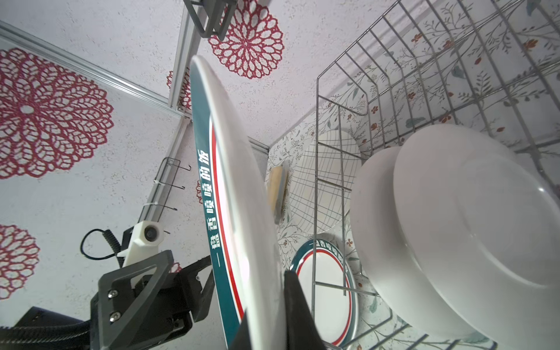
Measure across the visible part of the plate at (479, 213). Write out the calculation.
Actual size ≈ 16.2 cm
Opposite edges: (476, 131), (476, 329)
Apparent size = 329 − 131 = 198 px
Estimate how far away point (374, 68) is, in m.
0.471
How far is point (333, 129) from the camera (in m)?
0.532
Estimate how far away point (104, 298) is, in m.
0.181
